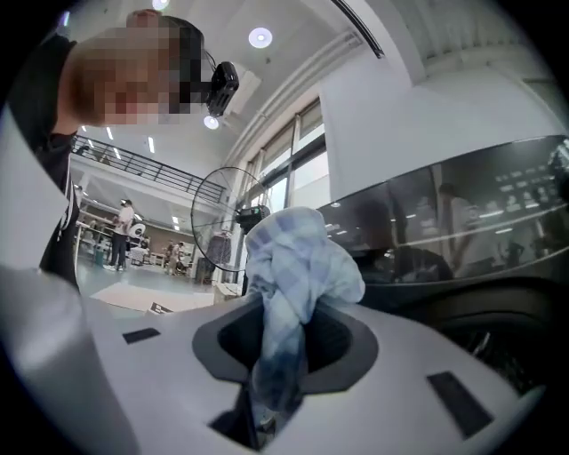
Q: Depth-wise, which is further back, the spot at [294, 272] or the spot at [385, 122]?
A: spot at [385, 122]
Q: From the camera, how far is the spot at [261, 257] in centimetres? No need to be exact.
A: 10
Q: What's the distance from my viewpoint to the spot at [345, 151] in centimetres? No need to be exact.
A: 118
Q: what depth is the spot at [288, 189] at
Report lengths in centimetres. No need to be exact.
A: 225
